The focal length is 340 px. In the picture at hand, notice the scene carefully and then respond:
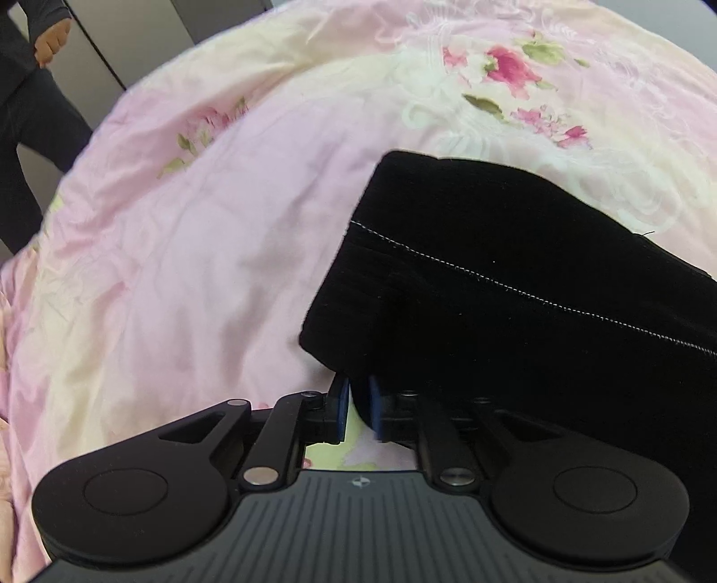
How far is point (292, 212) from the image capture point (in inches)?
8.26

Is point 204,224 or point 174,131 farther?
point 174,131

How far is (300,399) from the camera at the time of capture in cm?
9.9

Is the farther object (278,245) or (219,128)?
(219,128)

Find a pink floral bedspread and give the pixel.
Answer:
(179, 251)

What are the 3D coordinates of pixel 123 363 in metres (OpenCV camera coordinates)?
(-0.171, 0.047, 0.194)

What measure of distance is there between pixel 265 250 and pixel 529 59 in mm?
335

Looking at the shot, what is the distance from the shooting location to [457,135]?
21.6 cm

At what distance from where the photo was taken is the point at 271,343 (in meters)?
0.181

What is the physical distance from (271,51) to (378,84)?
153mm

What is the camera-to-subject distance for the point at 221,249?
0.206m

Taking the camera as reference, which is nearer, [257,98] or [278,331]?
[278,331]

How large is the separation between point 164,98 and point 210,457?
406mm

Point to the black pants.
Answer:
(516, 278)

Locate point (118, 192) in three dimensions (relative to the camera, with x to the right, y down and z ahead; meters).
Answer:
(-0.274, -0.120, 0.292)

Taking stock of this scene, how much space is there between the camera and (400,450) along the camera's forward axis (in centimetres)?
14.4

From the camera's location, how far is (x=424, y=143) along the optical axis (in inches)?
8.52

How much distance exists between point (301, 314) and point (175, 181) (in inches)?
8.11

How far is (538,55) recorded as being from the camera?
25.7 centimetres
